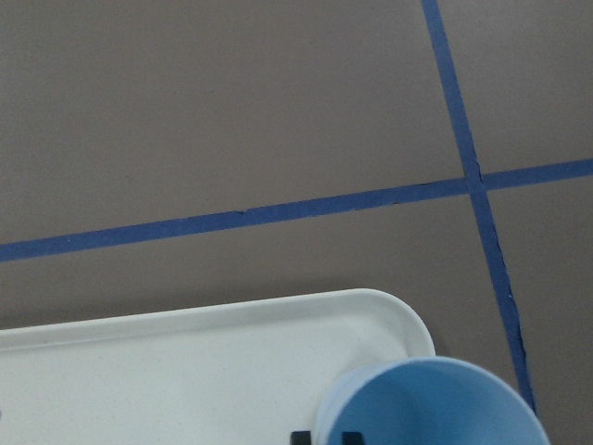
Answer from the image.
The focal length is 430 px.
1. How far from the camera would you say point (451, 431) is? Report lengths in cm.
I'd say 19.2 cm.
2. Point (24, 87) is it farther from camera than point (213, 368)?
Yes.
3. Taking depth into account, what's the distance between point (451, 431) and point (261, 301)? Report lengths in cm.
~10.6 cm
